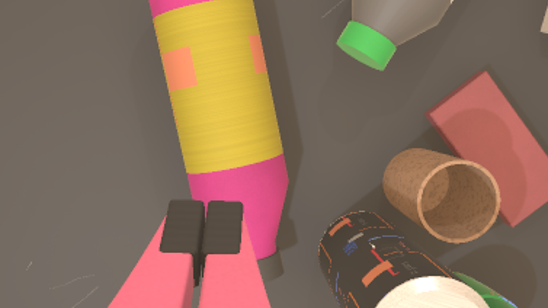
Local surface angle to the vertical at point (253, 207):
63°
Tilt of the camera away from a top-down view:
7°
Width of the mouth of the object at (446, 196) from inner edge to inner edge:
1.5in
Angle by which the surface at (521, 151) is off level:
0°
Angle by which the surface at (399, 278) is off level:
89°
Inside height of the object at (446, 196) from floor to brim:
2.5in
